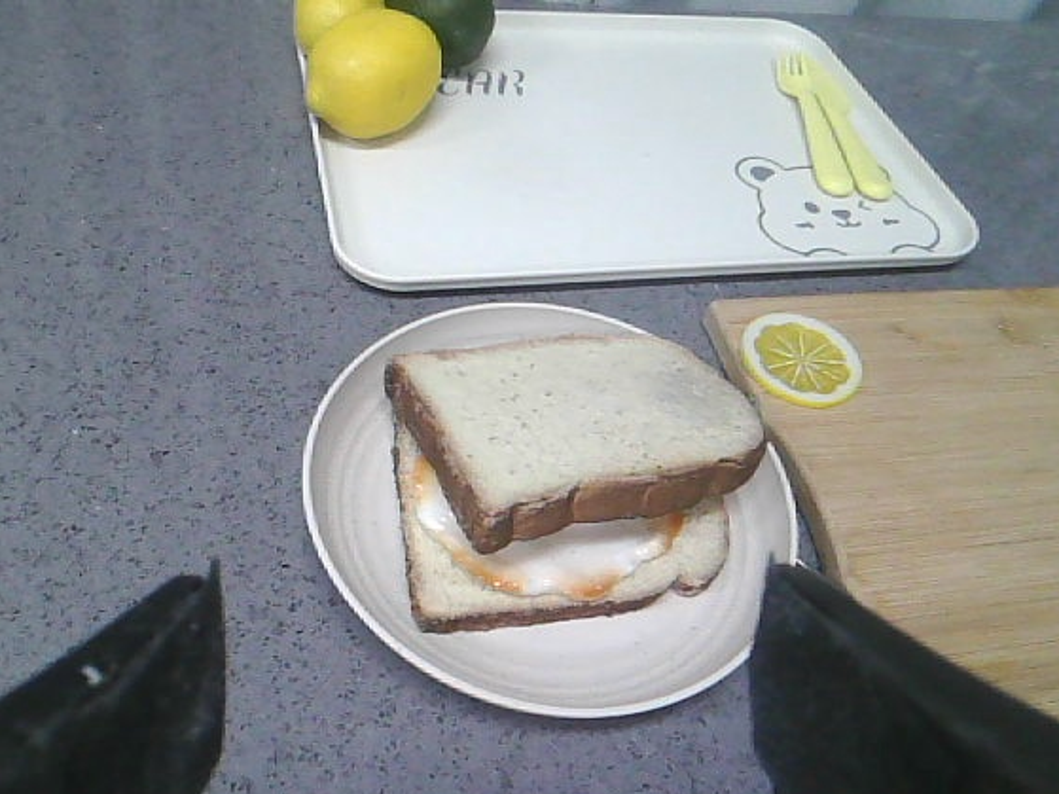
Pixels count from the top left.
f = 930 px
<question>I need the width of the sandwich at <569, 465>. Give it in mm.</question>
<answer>142 millimetres</answer>
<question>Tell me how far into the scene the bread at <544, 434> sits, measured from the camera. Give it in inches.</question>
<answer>13.8 inches</answer>
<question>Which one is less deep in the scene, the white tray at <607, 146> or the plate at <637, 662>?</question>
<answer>the plate</answer>
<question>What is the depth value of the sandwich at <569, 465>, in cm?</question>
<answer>33.7 centimetres</answer>
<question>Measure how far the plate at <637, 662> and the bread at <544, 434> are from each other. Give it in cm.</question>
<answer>9.2 centimetres</answer>
